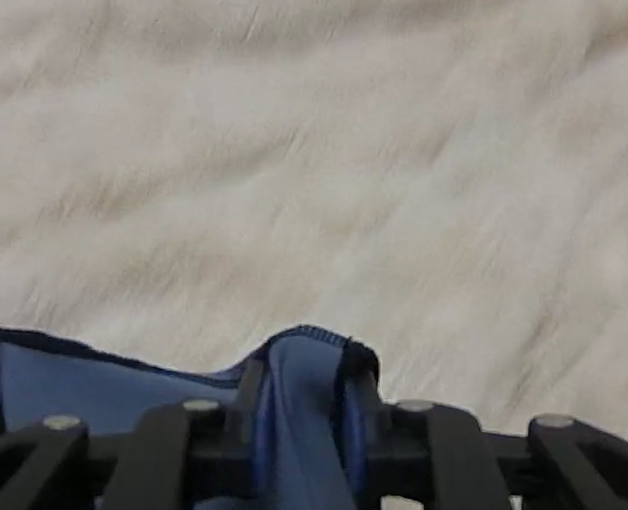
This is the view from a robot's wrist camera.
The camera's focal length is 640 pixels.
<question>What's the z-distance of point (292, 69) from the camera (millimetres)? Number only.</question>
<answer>416</answer>
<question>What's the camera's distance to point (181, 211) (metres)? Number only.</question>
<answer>0.292</answer>
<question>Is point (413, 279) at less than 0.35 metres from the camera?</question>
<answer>yes</answer>
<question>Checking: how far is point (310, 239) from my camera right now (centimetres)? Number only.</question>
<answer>29.7</answer>
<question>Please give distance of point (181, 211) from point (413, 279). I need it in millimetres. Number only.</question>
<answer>122</answer>
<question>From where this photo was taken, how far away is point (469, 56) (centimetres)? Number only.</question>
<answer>43.8</answer>
